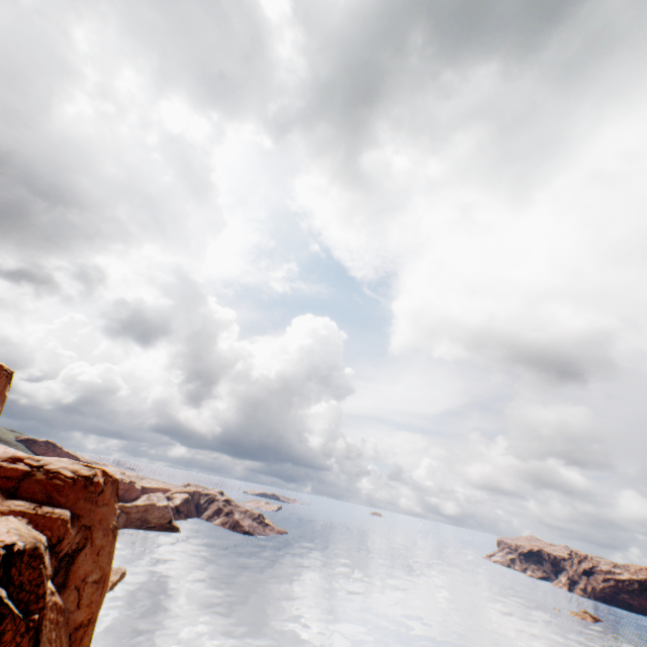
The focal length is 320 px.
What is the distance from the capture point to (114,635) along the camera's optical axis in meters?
43.4

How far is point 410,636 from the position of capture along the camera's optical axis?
61.4 meters

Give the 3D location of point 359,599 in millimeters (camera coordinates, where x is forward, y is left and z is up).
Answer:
(75375, -8362, -64422)

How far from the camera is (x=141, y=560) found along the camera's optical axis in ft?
239

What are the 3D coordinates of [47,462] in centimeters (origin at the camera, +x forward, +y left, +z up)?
(3959, 3384, -1701)

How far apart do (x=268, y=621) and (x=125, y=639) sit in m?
23.3

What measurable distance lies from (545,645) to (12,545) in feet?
329

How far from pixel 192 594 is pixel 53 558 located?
3816 centimetres

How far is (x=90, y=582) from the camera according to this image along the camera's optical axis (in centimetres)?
3856

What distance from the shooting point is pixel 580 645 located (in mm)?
74500

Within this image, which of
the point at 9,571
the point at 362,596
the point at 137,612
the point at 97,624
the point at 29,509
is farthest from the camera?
the point at 362,596

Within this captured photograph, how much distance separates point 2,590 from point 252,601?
56.2 metres

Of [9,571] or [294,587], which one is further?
[294,587]

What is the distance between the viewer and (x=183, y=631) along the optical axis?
156 ft

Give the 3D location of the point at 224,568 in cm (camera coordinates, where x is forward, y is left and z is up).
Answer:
(7856, 2394, -5954)

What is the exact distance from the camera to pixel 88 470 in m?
42.6

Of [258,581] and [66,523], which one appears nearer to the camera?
[66,523]

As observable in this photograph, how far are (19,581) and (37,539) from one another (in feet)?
9.51

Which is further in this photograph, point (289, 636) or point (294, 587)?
point (294, 587)

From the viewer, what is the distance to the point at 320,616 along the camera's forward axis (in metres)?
62.4

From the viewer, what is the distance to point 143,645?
42.4 m

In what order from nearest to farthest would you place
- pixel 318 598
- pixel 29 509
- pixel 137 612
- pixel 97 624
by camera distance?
1. pixel 29 509
2. pixel 97 624
3. pixel 137 612
4. pixel 318 598

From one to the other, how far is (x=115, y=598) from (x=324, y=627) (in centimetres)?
3574
